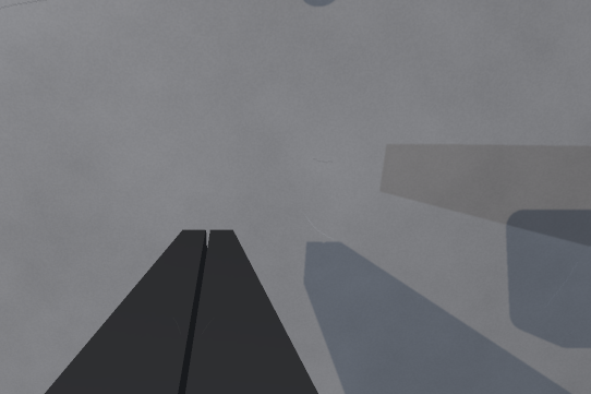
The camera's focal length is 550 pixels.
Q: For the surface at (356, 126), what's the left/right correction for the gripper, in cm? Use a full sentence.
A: The off-center distance of the surface at (356, 126) from the gripper centerline is 4.3 centimeters to the right.
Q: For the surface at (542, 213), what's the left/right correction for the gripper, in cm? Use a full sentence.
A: The off-center distance of the surface at (542, 213) from the gripper centerline is 10.8 centimeters to the right.
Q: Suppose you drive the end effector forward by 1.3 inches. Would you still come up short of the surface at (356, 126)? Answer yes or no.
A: Yes.
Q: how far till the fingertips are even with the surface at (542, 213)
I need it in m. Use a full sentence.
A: The forward distance from the fingertips along the tool axis to the surface at (542, 213) is 0.057 meters.
